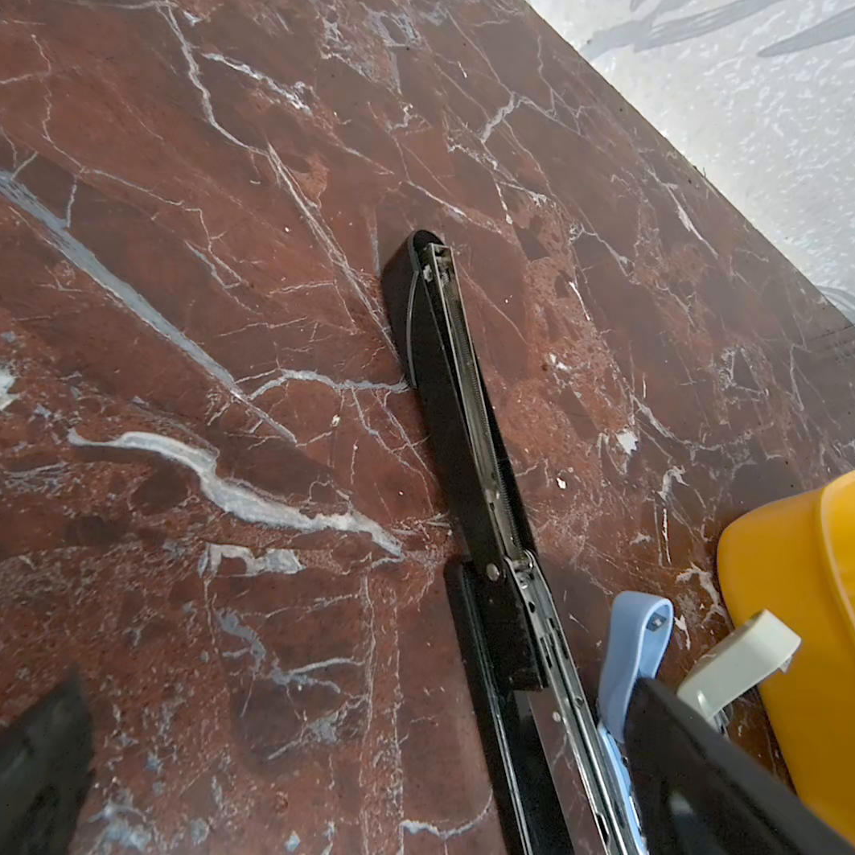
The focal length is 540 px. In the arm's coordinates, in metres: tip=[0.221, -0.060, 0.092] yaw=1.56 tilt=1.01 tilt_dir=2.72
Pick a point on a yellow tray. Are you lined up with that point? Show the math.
Yellow tray: at (822, 556)
Spot straight below the gripper: (191, 695)
Error right in the image ≈ 0.304 m
Error up in the image ≈ 0.054 m
Image right, in the arm's axes = (cos(yaw), sin(yaw)) = (cos(1.56), sin(1.56)) = (0.011, 1.000)
Image up, in the arm's axes = (-sin(yaw), cos(yaw)) = (-1.000, 0.011)
Move = error right · image right + error up · image up = 0.304 · (0.011, 1.000) + 0.054 · (-1.000, 0.011) = (-0.051, 0.305) m
New position = tip + move = (0.221, -0.060) + (-0.051, 0.305) = (0.170, 0.245) m
Length of the move = √((-0.051)² + 0.305²) = 0.309 m
Lined up (within 0.02 m)? 0.309 ≥ 0.02, so no
